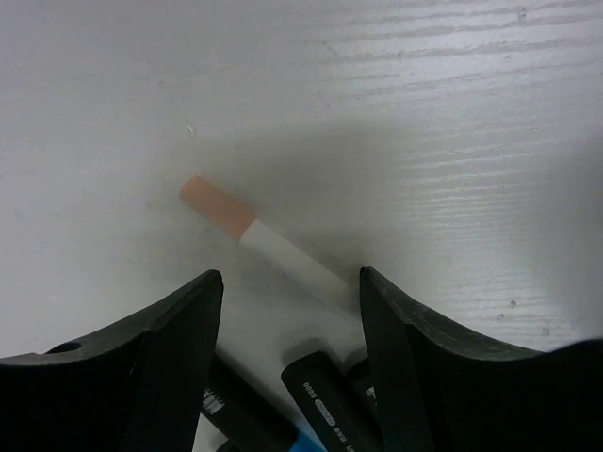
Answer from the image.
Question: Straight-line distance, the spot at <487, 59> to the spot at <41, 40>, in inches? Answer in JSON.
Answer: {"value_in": 6.6}

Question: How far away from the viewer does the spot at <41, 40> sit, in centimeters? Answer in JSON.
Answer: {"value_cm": 14.5}

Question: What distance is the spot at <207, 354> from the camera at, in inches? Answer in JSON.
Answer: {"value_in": 4.9}

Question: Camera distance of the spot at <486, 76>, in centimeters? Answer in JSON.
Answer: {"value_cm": 12.6}

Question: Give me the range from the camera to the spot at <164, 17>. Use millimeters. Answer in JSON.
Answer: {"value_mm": 136}

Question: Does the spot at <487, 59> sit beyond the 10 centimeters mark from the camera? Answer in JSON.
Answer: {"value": true}

